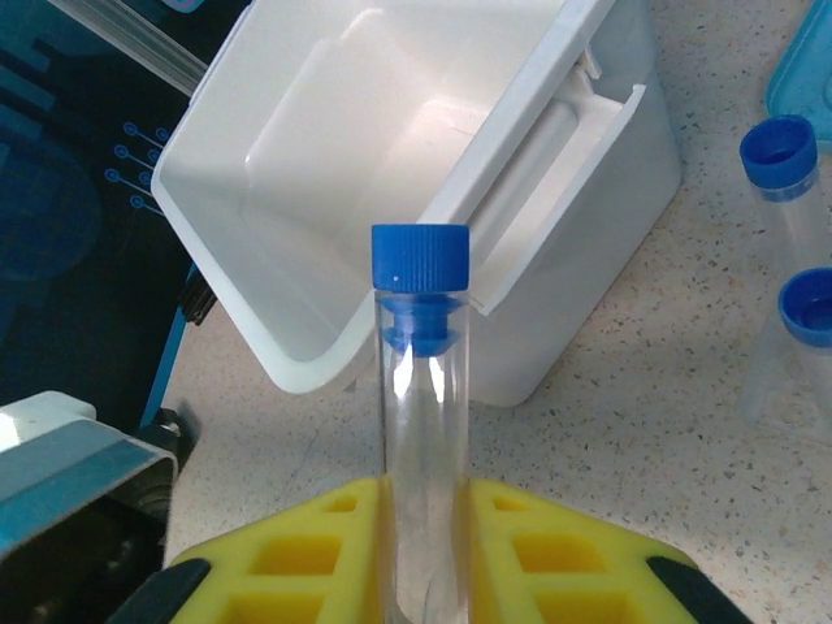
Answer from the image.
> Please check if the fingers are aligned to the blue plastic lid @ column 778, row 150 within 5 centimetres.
no
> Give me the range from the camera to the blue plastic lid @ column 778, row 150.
12.5 centimetres
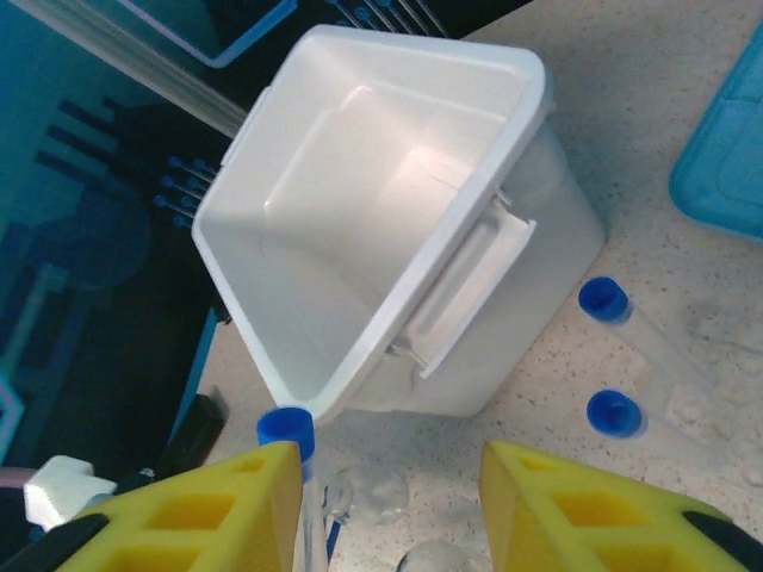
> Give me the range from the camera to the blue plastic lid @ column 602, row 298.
17.3 centimetres
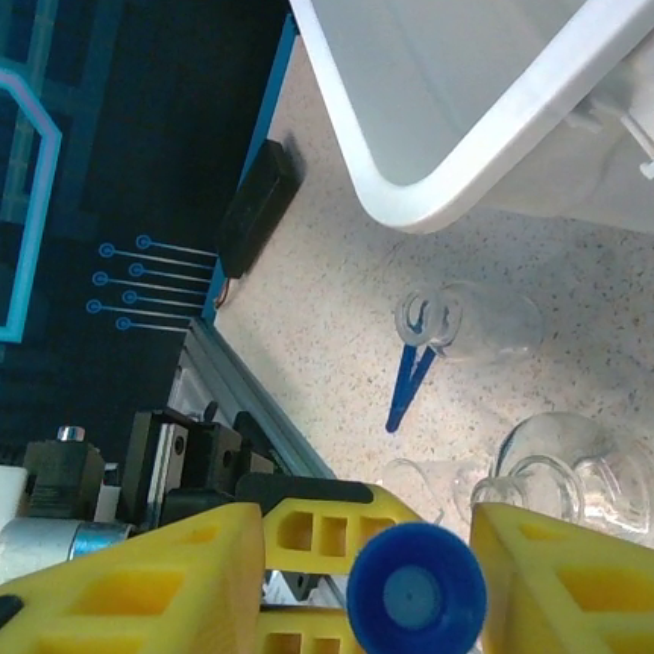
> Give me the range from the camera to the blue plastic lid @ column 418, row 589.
6.8 centimetres
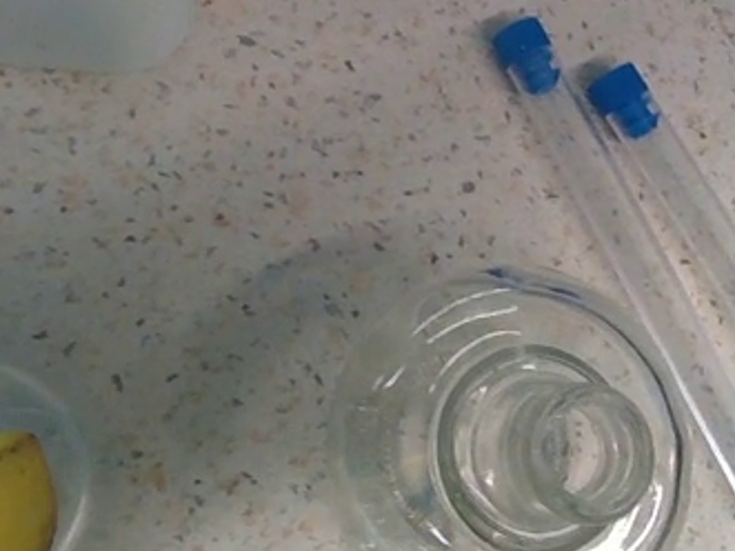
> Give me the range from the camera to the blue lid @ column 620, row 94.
25.1 centimetres
